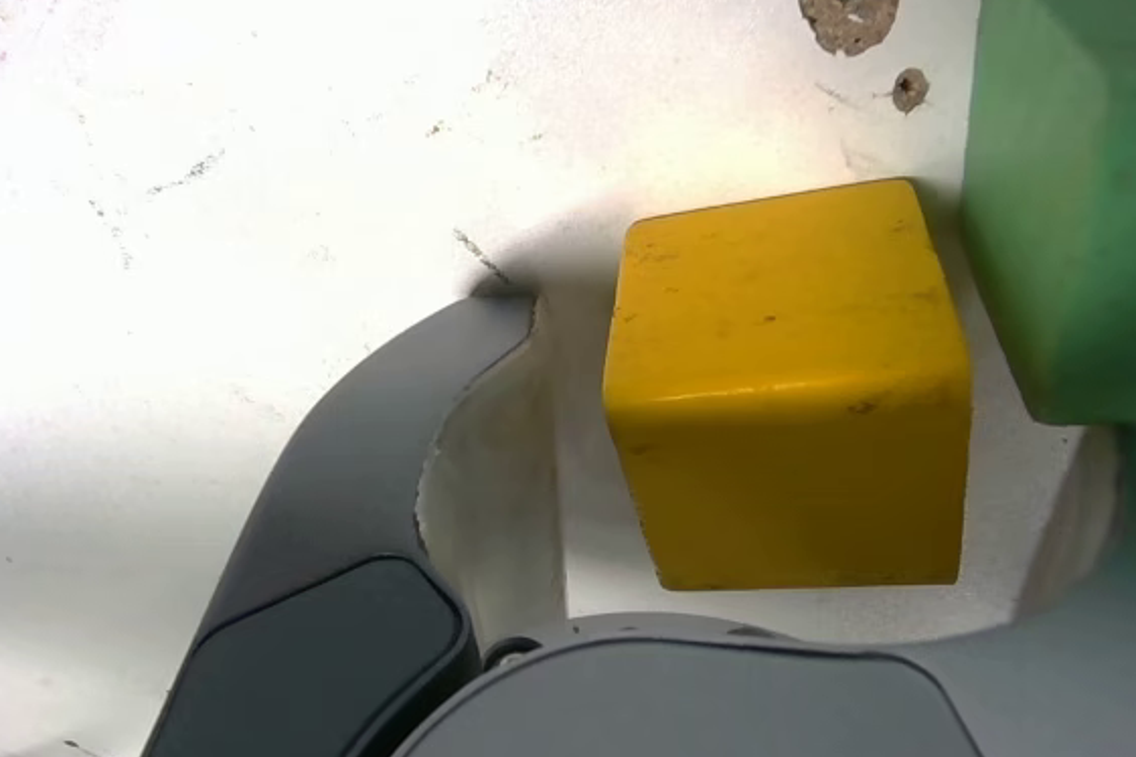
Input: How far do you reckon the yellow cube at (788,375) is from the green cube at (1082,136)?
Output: 35 mm.
